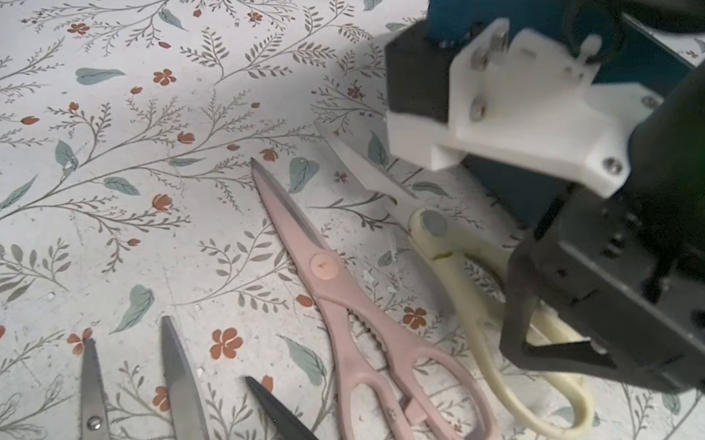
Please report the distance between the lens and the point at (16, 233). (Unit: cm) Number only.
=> 22.8
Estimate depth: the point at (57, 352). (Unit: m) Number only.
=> 0.198
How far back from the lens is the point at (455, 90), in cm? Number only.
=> 17.1
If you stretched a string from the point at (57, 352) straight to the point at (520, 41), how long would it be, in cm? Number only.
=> 23.2
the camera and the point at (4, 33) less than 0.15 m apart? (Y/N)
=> N
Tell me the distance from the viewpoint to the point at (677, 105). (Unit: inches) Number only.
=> 5.2
